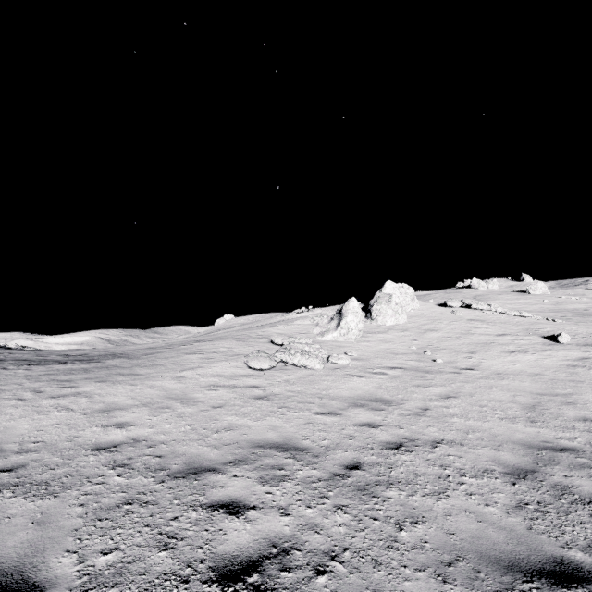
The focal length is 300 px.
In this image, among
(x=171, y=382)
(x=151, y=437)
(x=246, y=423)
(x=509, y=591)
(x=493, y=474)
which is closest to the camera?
(x=509, y=591)

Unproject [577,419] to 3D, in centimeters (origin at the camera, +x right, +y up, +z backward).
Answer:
(739, -324, -777)

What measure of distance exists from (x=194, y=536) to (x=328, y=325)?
1532cm

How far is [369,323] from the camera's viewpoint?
20391 mm

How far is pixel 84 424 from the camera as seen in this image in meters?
6.89

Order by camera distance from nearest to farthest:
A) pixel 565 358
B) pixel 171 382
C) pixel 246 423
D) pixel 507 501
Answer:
pixel 507 501, pixel 246 423, pixel 171 382, pixel 565 358

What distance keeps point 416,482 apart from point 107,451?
224 inches

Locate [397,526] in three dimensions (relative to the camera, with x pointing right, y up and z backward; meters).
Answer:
(1.35, -3.08, -3.95)

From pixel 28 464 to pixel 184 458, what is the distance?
261 cm

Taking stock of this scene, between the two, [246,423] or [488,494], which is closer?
[488,494]

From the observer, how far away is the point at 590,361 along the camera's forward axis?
12516 millimetres

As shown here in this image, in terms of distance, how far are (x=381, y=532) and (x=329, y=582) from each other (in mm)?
1063

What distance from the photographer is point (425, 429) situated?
7.16 m

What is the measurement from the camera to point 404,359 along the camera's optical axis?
550 inches

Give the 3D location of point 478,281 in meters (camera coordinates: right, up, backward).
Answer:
(40.70, 3.19, -65.94)

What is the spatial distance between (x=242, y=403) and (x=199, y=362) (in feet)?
17.5

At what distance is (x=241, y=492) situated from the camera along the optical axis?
4492 mm

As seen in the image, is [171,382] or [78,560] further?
[171,382]

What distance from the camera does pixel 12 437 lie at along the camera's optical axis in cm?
621

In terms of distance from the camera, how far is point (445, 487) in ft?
16.1

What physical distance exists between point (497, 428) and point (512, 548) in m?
4.35

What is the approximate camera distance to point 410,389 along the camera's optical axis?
1003cm

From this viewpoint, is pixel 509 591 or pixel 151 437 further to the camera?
pixel 151 437
